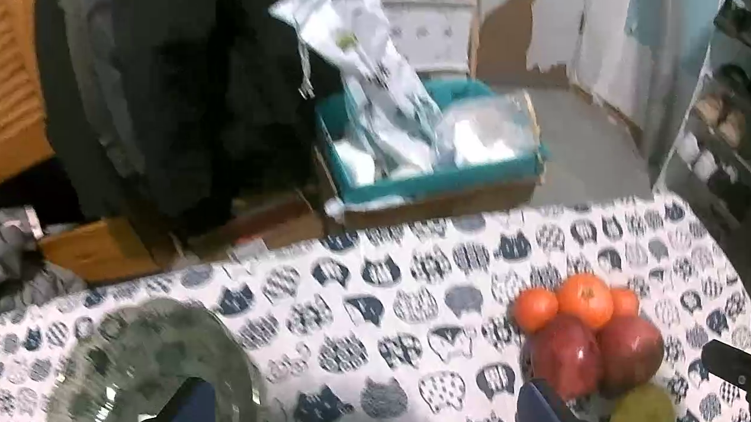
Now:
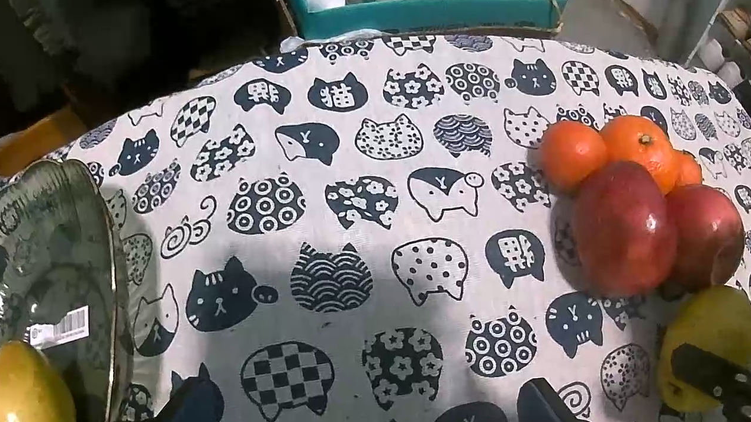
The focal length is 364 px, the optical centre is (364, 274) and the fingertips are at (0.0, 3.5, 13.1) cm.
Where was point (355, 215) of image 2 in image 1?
[396, 360]
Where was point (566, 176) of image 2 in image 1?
[529, 326]
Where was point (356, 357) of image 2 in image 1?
out of view
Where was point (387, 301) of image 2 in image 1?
[416, 411]
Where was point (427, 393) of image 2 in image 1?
out of view
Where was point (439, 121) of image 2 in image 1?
[448, 291]
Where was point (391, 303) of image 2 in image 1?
[418, 412]
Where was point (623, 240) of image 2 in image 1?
[560, 369]
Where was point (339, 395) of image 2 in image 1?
out of view
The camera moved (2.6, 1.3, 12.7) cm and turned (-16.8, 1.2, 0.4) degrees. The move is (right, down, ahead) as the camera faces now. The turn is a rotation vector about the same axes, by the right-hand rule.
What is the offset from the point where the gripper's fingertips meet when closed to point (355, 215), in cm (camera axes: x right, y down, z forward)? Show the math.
In image 1: (396, 360)
Lens distortion: too large to triangulate
Depth by eye: about 18.6 cm
Right of the camera = (x - centre x) * depth / focal length = (355 - 364) * 18.6 / 364 = -0.5 cm
Down from the camera = (y - centre y) * depth / focal length = (215 - 274) * 18.6 / 364 = -3.0 cm
From the fingertips = (right, down, depth) - fingertips = (-0.5, -3.0, 18.6) - (0.0, 3.5, 13.1) = (-0.5, -6.5, 5.5) cm
If I closed now, would that point be between the fingertips? no
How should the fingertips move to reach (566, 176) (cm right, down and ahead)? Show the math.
In image 1: (529, 326)
Lens distortion: too large to triangulate
Depth by eye: about 18.6 cm
Right of the camera: about 11.9 cm
Down from the camera: about -5.8 cm
From the fingertips = (right, down, depth) - fingertips = (11.9, -5.8, 18.6) - (0.0, 3.5, 13.1) = (11.9, -9.3, 5.5) cm
If I closed now, would that point be between the fingertips? no
